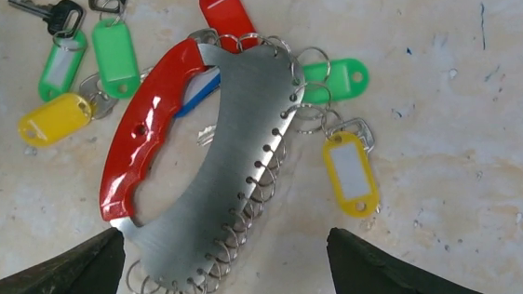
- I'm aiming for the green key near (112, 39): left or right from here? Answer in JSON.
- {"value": "left"}
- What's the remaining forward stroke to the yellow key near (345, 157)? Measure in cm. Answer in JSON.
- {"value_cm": 6.1}
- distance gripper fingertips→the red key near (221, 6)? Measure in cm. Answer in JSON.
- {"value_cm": 13.7}
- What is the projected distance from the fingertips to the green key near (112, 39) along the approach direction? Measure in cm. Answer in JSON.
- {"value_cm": 12.7}
